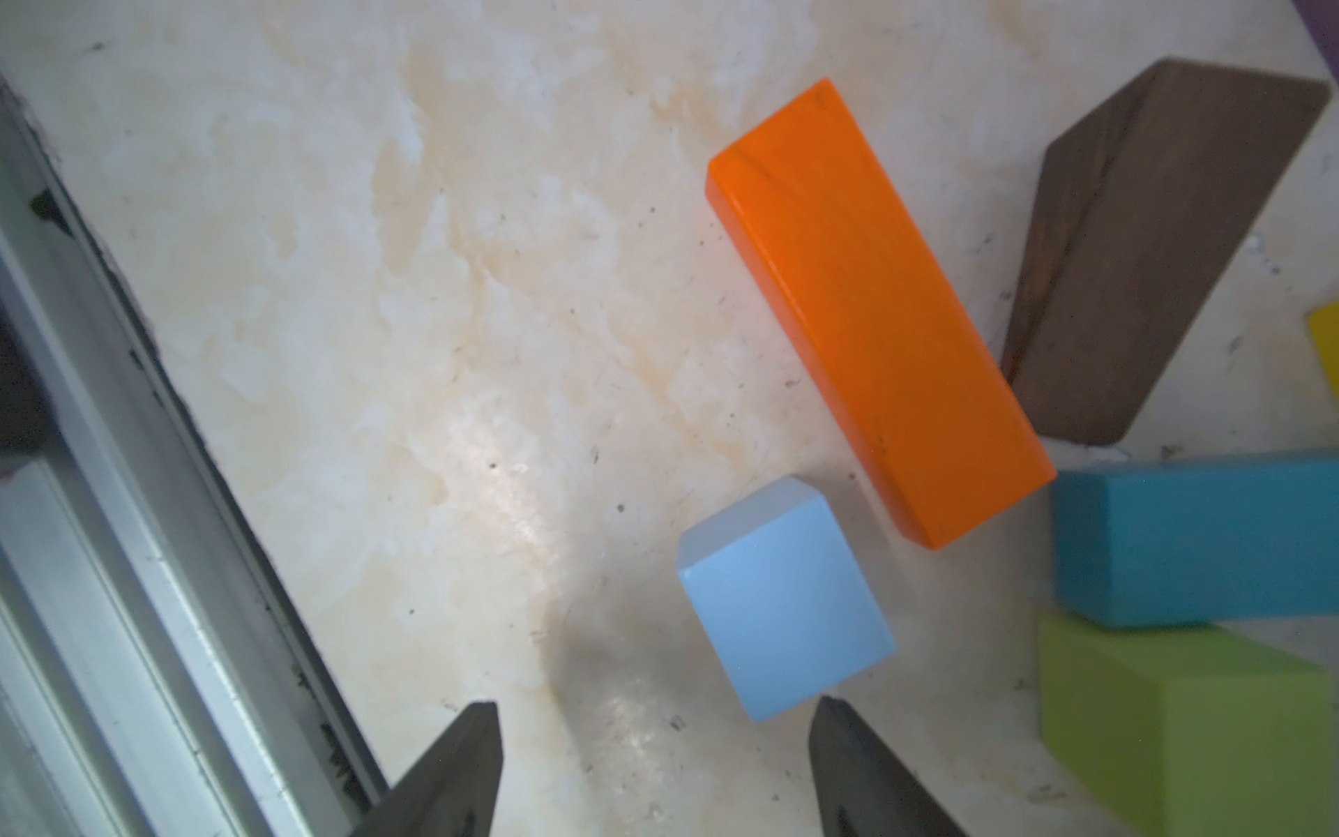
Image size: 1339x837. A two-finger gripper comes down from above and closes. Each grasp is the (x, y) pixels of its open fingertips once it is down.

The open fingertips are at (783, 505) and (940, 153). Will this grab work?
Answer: No

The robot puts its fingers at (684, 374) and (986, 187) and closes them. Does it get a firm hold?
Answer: Yes

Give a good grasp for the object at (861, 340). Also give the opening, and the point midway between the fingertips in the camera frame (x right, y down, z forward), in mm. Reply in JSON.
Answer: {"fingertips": [[760, 400], [962, 261]], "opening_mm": 52, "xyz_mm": [44, -23, 103]}

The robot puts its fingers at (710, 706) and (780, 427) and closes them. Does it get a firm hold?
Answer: Yes

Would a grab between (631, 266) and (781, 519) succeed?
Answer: No

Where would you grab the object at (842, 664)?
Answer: [[663, 631], [877, 518]]

